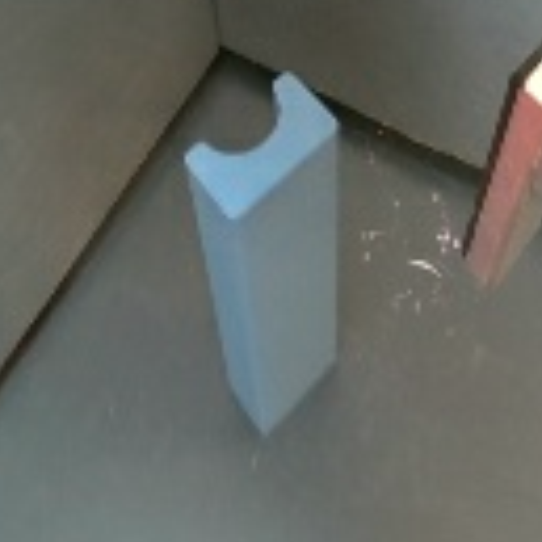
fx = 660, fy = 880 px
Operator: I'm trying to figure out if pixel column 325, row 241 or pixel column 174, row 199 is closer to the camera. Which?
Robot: That would be pixel column 325, row 241.
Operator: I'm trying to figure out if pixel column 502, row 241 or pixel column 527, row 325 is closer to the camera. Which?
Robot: That would be pixel column 502, row 241.
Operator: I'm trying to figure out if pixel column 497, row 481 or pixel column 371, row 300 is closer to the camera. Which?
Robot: That would be pixel column 497, row 481.
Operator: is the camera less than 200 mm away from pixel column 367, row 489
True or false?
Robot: False
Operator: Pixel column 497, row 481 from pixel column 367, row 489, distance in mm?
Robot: It comes to 47 mm.
